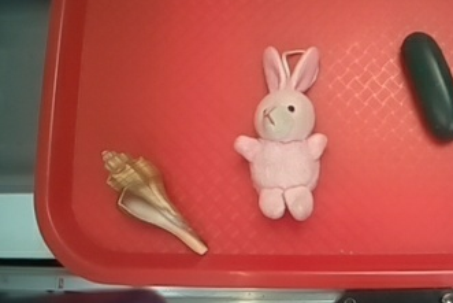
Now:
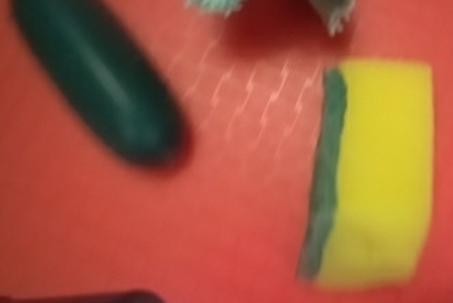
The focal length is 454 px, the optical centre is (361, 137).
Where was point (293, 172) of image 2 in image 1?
out of view
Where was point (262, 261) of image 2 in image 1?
out of view
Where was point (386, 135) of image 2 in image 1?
out of view
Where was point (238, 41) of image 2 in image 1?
out of view
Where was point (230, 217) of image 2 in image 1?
out of view
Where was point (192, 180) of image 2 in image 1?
[451, 152]
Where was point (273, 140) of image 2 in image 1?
out of view
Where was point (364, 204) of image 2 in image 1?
out of view
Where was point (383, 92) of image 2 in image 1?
out of view
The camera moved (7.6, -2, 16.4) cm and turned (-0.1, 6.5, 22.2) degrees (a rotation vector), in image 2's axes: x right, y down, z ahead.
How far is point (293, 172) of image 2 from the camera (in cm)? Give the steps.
Match in image 1: out of view, so can't triangulate
Estimated depth: about 13.8 cm
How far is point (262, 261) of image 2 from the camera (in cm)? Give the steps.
Match in image 1: out of view, so can't triangulate
Estimated depth: about 13.3 cm
